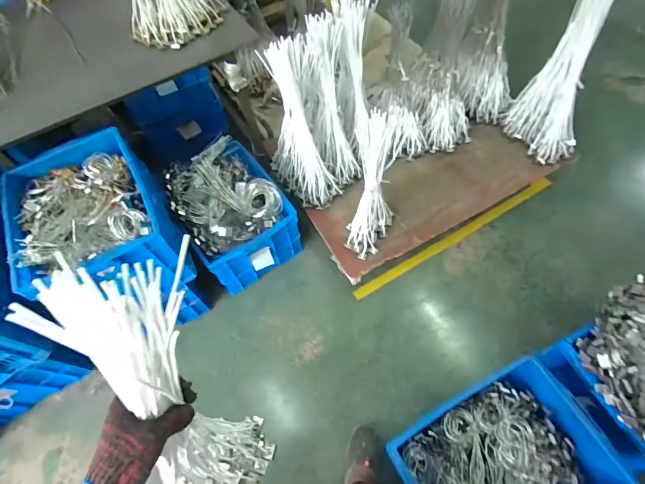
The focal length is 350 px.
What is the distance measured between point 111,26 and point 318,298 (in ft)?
4.123

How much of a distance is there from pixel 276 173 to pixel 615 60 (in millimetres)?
1774

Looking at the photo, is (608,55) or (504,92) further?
(608,55)

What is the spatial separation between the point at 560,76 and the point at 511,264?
767 millimetres

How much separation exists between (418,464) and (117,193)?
1296mm

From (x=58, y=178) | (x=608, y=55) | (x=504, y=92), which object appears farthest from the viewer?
(x=608, y=55)

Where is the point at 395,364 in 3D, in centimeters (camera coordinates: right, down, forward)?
(30.2, 50.7, 144.2)

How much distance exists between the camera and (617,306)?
1.068m

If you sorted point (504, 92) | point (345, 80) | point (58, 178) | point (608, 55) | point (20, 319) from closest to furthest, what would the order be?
point (20, 319), point (58, 178), point (345, 80), point (504, 92), point (608, 55)

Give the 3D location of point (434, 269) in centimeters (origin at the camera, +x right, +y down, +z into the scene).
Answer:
(49.8, 12.5, 156.0)

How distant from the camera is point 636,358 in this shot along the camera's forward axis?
0.958m

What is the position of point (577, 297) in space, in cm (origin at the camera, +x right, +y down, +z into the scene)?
(107.4, 23.2, 147.4)

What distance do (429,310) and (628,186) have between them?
129.5cm

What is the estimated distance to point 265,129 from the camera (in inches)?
66.42

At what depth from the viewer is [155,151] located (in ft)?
5.300

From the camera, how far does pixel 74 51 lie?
3.795 ft

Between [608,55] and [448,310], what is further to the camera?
[608,55]

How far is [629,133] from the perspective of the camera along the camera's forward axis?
1775 mm

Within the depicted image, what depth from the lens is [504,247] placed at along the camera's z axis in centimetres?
157.3

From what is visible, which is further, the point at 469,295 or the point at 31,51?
the point at 469,295

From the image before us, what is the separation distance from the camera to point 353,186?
1.573m

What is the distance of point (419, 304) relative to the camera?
5.031ft

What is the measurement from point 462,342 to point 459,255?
377 millimetres
